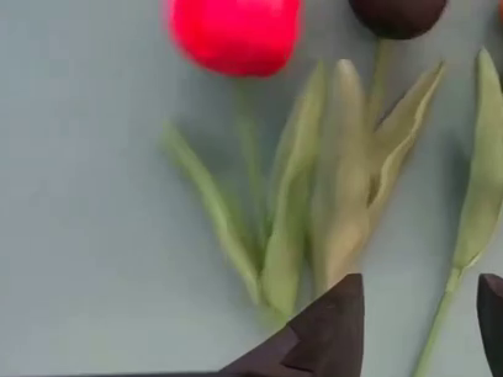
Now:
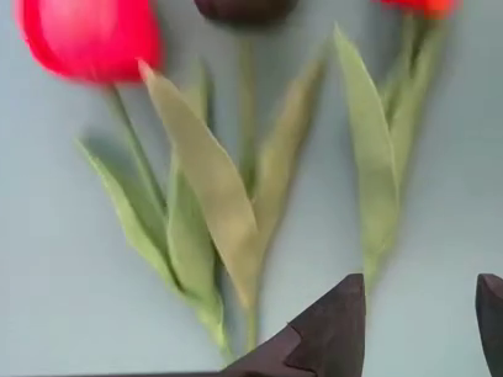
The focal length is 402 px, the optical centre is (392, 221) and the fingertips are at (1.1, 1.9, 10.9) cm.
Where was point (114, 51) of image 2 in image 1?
[262, 43]
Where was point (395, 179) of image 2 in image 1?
out of view
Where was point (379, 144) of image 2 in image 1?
[498, 159]
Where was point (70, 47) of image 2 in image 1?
[222, 35]
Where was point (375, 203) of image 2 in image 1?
[477, 217]
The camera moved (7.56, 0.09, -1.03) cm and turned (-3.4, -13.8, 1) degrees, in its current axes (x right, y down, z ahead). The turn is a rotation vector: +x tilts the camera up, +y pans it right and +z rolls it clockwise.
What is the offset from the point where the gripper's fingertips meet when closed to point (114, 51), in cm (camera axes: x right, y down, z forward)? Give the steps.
Same point in image 1: (262, 43)
Lens distortion: small
Without the rotation = (262, 43) rotated by (3.4, 13.8, -1) degrees = (358, 24)
Disparity in x = 358 - 114 = 244 px
Pixels from centre = 358 - 392 = -34 px
Depth = (focal length · move right - pixels from centre · move ahead) / disparity = (402 · 7.56 - (-34) · (-1.03)) / 244 = (3039.12 - 35.02) / 244 = 3004.1 / 244 = 12.3 cm
Right of the camera = (x - centre x) · depth / focal length = (114 - 392) · 12.3 / 402 = -8.5 cm
Down from the camera = (y - centre y) · depth / focal length = (51 - 221) · 12.3 / 402 = -5.2 cm
Offset = (right, down, depth) - fingertips = (-8.5, -5.2, 12.3) - (1.1, 1.9, 10.9) = (-9.6, -7.1, 1.4) cm
If I closed now, would that point be between the fingertips? no
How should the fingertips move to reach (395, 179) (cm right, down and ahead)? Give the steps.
Same point in image 1: out of view, so can't triangulate
Estimated depth ≈ 15.9 cm
Right of the camera = (x - centre x) · depth / focal length = (395 - 392) · 15.9 / 402 = 0.1 cm
Down from the camera = (y - centre y) · depth / focal length = (179 - 221) · 15.9 / 402 = -1.7 cm
Offset = (right, down, depth) - fingertips = (0.1, -1.7, 15.9) - (1.1, 1.9, 10.9) = (-1.0, -3.6, 5.0) cm
If I closed now, would that point be between the fingertips? no
